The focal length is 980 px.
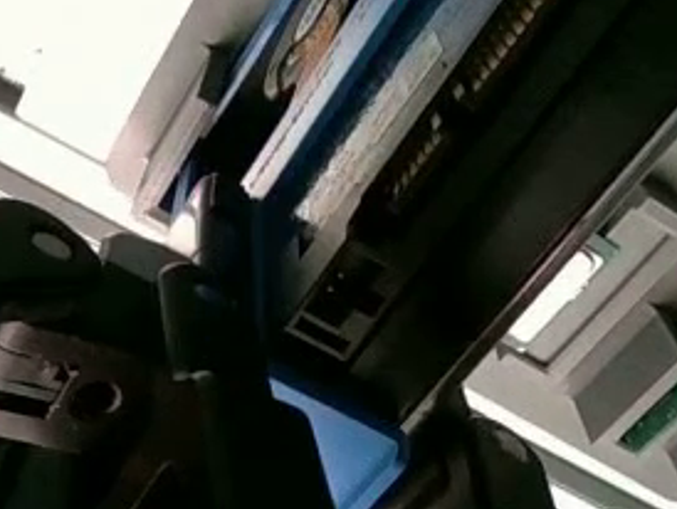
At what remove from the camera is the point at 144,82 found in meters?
0.253

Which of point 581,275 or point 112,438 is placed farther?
point 581,275

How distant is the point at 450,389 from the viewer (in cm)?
13.3

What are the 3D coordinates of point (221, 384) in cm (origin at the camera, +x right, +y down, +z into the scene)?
(-1.2, 1.3, 9.7)

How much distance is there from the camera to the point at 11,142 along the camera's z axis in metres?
0.258

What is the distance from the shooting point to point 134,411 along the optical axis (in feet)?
0.356

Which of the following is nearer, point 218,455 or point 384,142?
point 218,455

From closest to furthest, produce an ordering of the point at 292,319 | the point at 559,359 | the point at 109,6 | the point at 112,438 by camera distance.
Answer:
the point at 112,438
the point at 292,319
the point at 109,6
the point at 559,359

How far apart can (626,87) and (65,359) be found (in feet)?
0.223

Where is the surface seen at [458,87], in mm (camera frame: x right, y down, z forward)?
(14, -19, 119)

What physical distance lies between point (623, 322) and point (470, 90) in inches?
6.90

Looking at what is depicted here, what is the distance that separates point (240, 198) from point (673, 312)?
16.7cm

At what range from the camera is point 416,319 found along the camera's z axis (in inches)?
5.05

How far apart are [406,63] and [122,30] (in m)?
0.137

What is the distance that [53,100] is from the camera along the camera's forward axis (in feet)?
0.831

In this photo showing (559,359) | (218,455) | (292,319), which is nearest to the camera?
(218,455)

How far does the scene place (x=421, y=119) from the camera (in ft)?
0.396

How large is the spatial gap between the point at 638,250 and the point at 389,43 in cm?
14.7

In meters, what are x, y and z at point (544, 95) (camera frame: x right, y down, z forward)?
(0.023, -0.018, 0.116)

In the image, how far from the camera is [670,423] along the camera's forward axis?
0.268 metres

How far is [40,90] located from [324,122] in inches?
5.29

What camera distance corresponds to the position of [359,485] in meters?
0.128
